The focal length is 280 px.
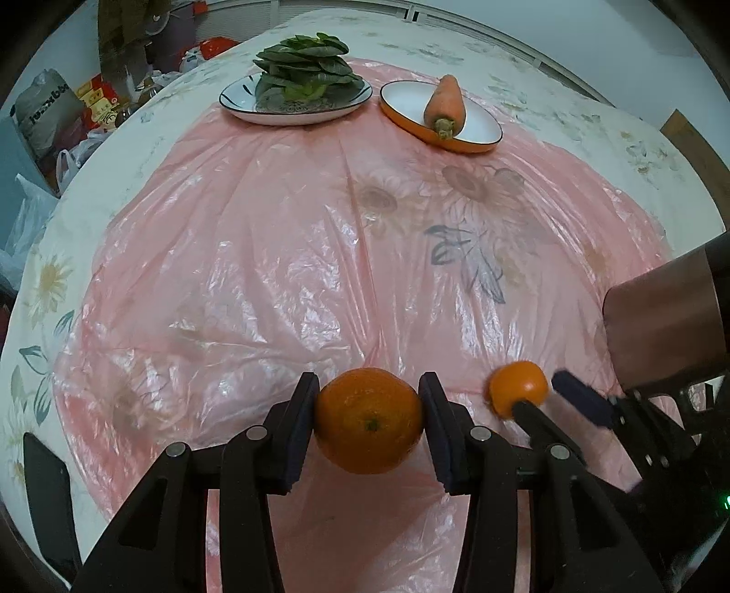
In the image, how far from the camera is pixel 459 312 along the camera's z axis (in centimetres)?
18.8

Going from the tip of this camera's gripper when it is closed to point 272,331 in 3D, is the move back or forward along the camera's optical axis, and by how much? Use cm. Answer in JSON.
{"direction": "forward", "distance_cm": 3.0}

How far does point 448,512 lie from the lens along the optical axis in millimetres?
136

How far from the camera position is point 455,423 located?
80mm

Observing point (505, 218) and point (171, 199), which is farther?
point (505, 218)

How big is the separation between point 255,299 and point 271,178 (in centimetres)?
10.8

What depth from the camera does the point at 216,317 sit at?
156 mm

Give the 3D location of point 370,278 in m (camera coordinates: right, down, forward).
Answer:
(0.002, -0.019, 0.185)

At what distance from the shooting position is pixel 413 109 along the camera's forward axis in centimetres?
27.9

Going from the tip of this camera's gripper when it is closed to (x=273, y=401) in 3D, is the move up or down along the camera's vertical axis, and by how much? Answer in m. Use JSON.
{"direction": "down", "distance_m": 0.019}

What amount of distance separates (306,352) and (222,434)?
71mm

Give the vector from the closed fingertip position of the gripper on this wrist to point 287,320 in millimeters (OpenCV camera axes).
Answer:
(-47, -27, 34)

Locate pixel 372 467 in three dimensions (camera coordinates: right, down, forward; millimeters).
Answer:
(2, 57, 89)

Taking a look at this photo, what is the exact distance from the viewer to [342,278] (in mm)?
181

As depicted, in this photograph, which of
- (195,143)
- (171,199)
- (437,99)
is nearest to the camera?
(171,199)

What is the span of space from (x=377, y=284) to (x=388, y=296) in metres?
0.011

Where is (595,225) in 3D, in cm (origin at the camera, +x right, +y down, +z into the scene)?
(32.4, -11.7, 28.4)

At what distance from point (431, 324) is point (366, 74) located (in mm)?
388

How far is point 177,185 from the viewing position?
187 millimetres

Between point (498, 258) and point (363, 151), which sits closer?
point (498, 258)

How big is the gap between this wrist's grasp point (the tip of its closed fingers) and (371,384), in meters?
0.037

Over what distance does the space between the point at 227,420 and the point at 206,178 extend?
7.60 inches

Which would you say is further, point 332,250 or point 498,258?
point 498,258

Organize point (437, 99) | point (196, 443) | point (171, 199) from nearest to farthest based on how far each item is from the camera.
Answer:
point (196, 443)
point (171, 199)
point (437, 99)

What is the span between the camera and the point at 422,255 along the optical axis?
0.200 m

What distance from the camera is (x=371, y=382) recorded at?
95 millimetres

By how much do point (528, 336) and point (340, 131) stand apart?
0.261 m
